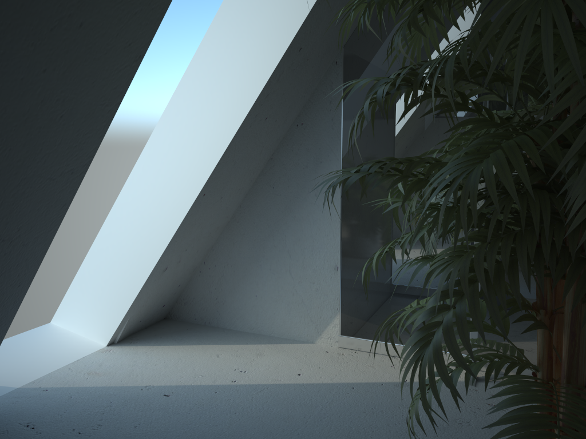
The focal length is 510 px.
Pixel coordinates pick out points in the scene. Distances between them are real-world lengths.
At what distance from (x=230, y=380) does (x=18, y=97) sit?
4.49ft

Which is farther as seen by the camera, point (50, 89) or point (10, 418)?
point (10, 418)

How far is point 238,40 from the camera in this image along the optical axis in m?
1.92

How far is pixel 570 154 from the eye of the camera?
0.50 meters

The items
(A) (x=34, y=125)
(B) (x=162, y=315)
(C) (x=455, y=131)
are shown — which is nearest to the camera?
(C) (x=455, y=131)

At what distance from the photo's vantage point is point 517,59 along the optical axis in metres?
0.55

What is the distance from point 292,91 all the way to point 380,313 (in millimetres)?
1050

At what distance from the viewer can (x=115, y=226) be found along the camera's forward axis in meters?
2.29

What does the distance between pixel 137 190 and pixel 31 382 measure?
2.90 feet

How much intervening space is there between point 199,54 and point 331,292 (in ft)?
3.92

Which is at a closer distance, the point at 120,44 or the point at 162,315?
the point at 120,44

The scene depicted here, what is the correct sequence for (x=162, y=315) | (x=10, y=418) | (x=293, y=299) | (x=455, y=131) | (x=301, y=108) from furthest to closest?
(x=162, y=315) > (x=293, y=299) > (x=301, y=108) > (x=10, y=418) > (x=455, y=131)

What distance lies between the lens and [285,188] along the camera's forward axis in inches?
94.5

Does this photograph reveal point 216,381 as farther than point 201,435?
Yes

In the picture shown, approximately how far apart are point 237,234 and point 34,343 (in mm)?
1062

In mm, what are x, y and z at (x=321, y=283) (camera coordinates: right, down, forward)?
(136, 303, 2385)

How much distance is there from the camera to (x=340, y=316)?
237 cm

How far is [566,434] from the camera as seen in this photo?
0.87 metres

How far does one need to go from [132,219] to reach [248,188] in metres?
0.56

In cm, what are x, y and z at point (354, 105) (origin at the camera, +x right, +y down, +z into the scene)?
(27, -50, 221)

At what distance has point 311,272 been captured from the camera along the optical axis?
240cm

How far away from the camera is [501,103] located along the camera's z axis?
6.46 feet

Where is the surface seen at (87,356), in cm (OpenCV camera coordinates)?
(-93, 62, 229)
